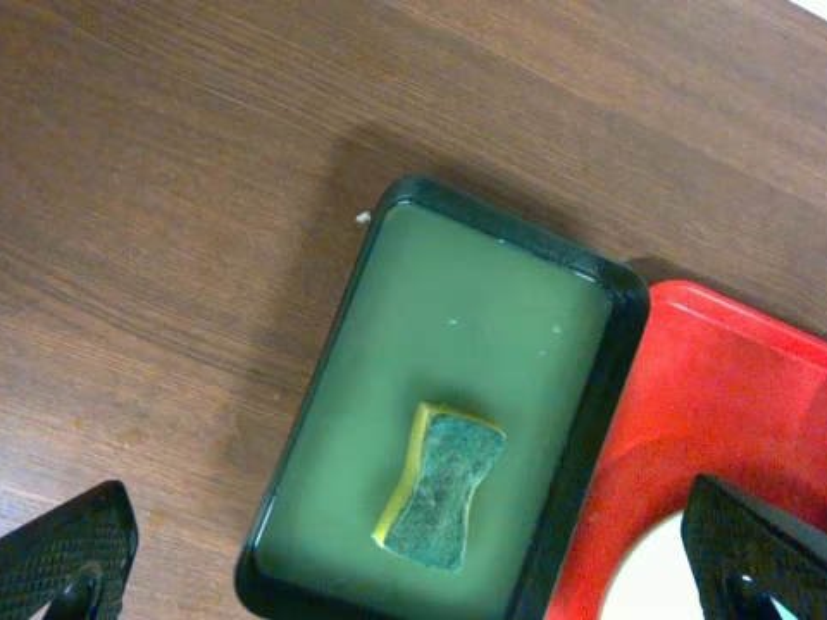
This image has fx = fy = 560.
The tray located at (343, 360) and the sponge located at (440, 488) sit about 3.9 inches from each other.
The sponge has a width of 1.9 inches.
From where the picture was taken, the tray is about 14.1 inches away.
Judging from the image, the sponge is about 3.8 inches long.
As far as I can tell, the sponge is 13.5 inches from the camera.
